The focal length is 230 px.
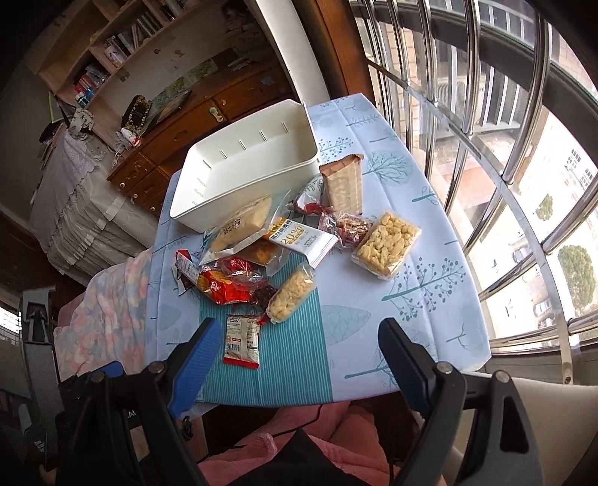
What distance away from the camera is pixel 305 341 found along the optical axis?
0.31 metres

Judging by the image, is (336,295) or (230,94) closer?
(336,295)

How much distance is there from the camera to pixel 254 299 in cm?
33.9

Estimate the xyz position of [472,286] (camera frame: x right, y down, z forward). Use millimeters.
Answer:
(240, 41, 250)

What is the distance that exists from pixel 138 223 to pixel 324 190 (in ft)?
4.91

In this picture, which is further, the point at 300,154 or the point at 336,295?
the point at 300,154

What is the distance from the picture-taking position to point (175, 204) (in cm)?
41.3

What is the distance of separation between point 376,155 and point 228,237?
0.31 metres

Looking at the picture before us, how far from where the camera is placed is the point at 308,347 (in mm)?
303

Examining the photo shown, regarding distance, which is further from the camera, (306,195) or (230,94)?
(230,94)

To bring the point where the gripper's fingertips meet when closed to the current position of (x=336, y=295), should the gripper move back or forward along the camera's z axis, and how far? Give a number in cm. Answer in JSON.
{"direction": "forward", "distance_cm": 18.9}

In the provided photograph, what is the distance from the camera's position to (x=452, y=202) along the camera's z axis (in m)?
0.44

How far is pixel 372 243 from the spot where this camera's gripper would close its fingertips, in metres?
0.20

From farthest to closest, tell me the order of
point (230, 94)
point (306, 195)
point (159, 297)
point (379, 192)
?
point (230, 94), point (159, 297), point (379, 192), point (306, 195)

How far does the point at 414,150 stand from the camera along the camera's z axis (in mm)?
569

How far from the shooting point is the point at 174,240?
49.8 centimetres

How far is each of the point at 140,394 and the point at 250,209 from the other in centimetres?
30.6

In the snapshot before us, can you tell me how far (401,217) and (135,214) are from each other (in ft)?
5.20

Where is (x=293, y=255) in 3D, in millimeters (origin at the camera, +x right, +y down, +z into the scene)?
(-11, -3, 365)

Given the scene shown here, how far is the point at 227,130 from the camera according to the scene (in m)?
0.47

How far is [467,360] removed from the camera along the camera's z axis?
0.22 meters

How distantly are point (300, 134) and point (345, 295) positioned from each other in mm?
385

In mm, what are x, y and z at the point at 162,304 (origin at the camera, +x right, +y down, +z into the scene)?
(-307, 105, 436)

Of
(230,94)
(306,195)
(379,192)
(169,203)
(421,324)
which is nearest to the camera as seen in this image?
(421,324)

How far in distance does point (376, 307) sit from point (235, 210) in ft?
0.96

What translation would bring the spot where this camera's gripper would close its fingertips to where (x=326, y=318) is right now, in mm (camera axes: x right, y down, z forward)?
(36, 49, 181)

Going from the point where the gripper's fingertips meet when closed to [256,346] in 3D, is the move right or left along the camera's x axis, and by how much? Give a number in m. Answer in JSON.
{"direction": "left", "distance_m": 0.066}
